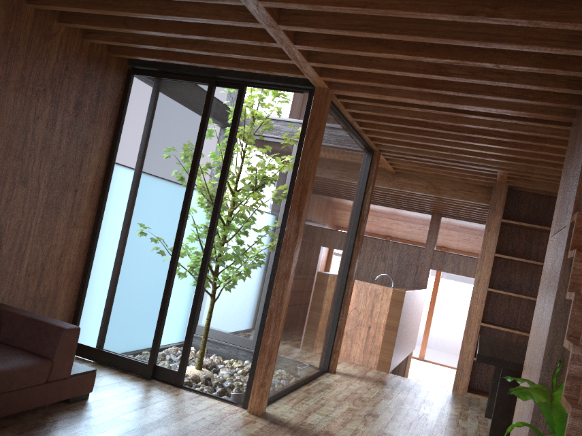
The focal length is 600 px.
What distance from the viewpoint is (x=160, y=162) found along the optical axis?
457 centimetres

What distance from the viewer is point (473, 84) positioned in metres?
3.64

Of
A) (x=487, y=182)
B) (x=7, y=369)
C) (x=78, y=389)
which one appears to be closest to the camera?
(x=7, y=369)

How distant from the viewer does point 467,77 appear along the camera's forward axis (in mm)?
3379

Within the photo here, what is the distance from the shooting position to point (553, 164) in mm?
5215

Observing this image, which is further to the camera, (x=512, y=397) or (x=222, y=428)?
(x=512, y=397)

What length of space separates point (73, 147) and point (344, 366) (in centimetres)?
378

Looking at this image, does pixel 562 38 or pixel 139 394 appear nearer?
pixel 562 38

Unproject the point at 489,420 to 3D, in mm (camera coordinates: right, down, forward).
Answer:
(1800, 1832, 5475)

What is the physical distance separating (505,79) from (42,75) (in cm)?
284

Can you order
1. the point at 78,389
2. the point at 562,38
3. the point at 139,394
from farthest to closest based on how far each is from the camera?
the point at 139,394 → the point at 78,389 → the point at 562,38

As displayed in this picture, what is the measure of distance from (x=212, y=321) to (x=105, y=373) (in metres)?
2.28

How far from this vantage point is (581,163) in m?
2.86

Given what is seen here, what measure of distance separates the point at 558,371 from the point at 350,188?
309cm

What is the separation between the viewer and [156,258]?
4.50 meters

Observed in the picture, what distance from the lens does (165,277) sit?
4.45 meters

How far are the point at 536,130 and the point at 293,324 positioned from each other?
228 centimetres

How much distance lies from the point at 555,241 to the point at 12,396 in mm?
2978

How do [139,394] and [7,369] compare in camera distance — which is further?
[139,394]

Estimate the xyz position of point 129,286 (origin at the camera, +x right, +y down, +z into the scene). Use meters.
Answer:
(-1.22, 0.51, 4.54)

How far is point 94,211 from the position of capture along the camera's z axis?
465 cm

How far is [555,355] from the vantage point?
2.80m

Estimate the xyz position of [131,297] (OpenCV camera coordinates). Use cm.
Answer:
(-120, 60, 452)
